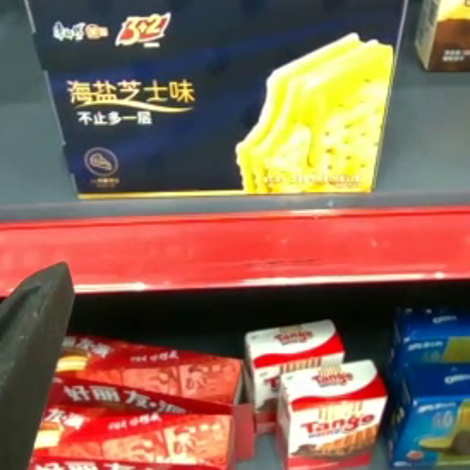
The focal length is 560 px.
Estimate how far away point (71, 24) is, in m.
0.243
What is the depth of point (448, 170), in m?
0.342
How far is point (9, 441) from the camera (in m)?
0.088
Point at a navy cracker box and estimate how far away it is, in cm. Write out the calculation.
Location: (220, 88)
Edge pixels: (52, 95), (388, 95)
Span in pixels = 388 - 52 = 336 px
Real span ≈ 16.5 cm
Distance from the camera = focal length · real span / span in pixels = 560 · 16.5 / 336 = 27.5 cm
